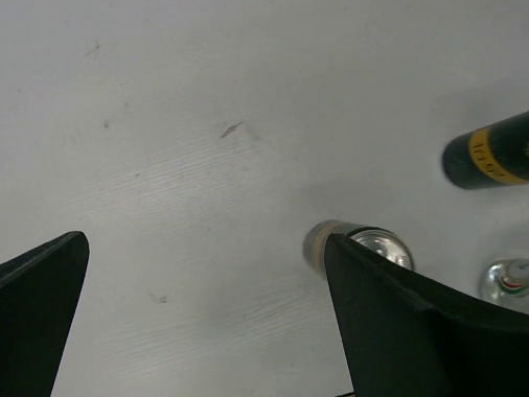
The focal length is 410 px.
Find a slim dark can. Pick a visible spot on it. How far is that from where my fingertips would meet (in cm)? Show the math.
Where the fingertips would meet: pixel (206, 239), depth ≈ 14.9 cm
Slim dark can: pixel (514, 150), depth ≈ 29.7 cm
Ahead = object depth − fingertip depth = 29.7 − 14.9 = 14.8 cm
Right of the fingertips ≈ 22.1 cm
Down from the fingertips ≈ -4.8 cm
Distance = √(ahead² + right² + down²) = √(14.8² + 22.1² + (-4.8)²) = 27.0 cm
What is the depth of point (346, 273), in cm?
12.4
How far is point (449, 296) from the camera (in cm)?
8.7
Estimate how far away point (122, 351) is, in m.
0.415
